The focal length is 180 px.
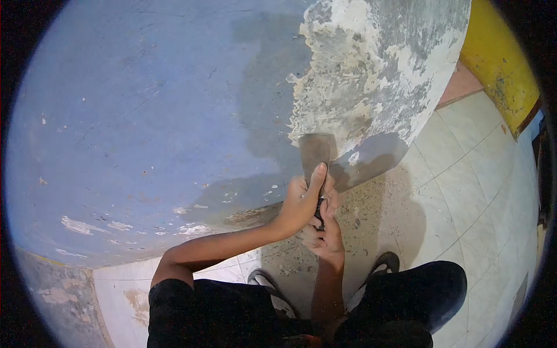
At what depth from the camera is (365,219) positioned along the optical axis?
23.96 inches

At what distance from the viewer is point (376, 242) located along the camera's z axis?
56.5 centimetres

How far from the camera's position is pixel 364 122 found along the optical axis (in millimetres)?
279

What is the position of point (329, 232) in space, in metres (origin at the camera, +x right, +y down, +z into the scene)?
(0.088, 0.096, 0.295)

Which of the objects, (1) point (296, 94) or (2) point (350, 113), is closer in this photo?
(1) point (296, 94)

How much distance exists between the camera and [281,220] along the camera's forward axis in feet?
0.926

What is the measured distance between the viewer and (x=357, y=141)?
33.6cm

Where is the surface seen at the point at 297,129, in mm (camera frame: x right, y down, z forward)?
(25, -68, 246)

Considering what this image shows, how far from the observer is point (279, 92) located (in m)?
0.178

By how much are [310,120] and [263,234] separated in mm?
195

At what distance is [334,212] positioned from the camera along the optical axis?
27.5cm

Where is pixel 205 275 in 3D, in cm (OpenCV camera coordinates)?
(-33.6, 44.6, 67.5)

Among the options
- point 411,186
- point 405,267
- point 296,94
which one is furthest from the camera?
point 411,186

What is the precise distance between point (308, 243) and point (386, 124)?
0.918ft

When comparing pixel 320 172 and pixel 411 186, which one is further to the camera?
pixel 411 186

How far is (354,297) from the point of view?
466 millimetres

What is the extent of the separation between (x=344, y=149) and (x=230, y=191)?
0.251 meters

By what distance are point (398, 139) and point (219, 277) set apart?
832 millimetres

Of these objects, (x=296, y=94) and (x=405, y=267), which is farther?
(x=405, y=267)

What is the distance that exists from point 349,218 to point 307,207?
0.428 metres

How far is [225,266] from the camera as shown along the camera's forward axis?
2.201ft

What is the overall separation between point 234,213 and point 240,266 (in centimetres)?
31.3

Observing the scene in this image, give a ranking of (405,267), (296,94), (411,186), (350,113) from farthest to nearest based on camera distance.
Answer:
(411,186) > (405,267) > (350,113) > (296,94)
